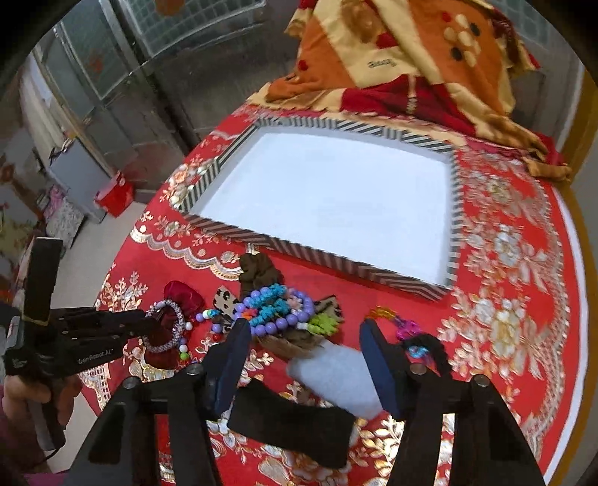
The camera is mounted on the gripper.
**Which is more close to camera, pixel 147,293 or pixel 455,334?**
Pixel 455,334

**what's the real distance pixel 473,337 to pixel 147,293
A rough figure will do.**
40 cm

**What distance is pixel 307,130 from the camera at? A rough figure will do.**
34 cm

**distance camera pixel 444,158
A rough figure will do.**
27 cm

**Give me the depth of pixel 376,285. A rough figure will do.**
22 cm

